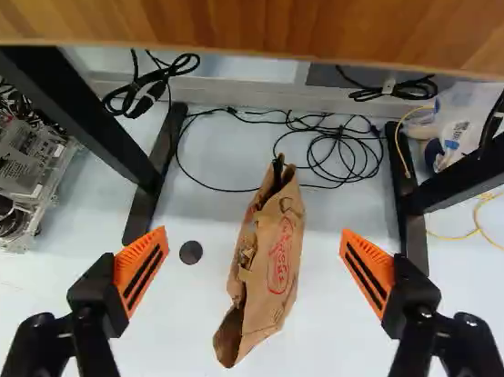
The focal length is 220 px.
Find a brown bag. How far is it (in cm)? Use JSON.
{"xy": [261, 286], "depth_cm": 42.3}
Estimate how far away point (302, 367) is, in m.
0.581
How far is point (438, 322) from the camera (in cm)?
10.2
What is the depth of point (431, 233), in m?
0.738
